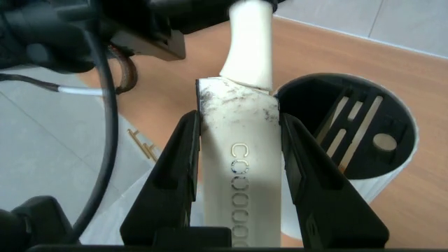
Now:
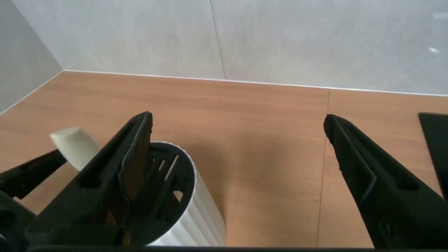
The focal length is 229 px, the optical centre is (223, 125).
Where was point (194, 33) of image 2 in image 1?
out of view
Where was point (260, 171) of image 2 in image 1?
hidden
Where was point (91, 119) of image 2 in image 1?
[206, 50]
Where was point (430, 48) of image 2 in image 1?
out of view
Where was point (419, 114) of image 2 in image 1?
out of view
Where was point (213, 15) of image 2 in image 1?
out of view
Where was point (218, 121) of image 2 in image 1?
hidden
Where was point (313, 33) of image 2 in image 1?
out of view
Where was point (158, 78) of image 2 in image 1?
[280, 24]
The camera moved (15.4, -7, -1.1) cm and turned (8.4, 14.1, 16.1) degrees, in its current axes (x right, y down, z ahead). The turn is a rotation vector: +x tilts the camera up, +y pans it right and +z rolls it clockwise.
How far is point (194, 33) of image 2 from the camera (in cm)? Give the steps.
Same point in image 1: out of view, so can't triangulate
Depth: about 65.4 cm
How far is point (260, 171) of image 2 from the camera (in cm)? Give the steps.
Same point in image 1: hidden, so can't triangulate
Depth: about 50.5 cm
